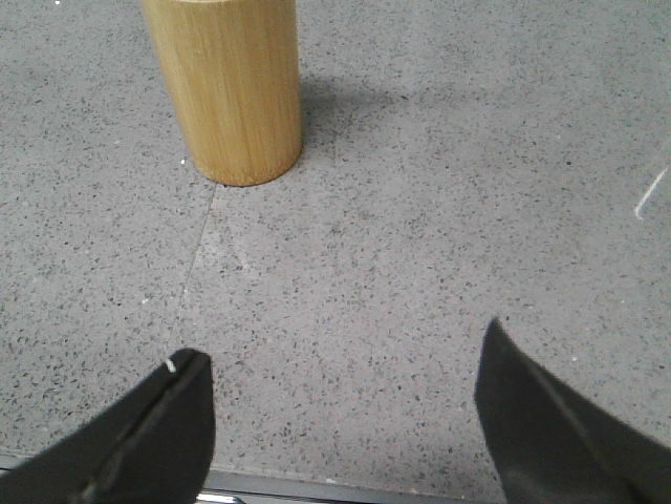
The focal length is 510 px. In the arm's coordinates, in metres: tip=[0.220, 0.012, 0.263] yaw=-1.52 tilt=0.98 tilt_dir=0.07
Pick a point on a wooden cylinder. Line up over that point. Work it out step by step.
Wooden cylinder: pixel (226, 53)
Spot straight below the gripper: (354, 502)
Offset right in the picture ≈ -0.058 m
Offset up in the picture ≈ 0.187 m
Picture right, in the arm's axes = (cos(yaw), sin(yaw)) = (cos(-1.52), sin(-1.52)) = (0.051, -0.999)
Picture up, in the arm's axes = (-sin(yaw), cos(yaw)) = (0.999, 0.051)
Move = offset right × picture right + offset up × picture up = -0.058 × (0.051, -0.999) + 0.187 × (0.999, 0.051) = (0.184, 0.067) m
New position = tip + move = (0.220, 0.012) + (0.184, 0.067) = (0.404, 0.079) m
Distance to move = √(0.184² + 0.067²) = 0.196 m
Lined up to begin with (within 0.02 m)? 0.196 ≥ 0.02, so no
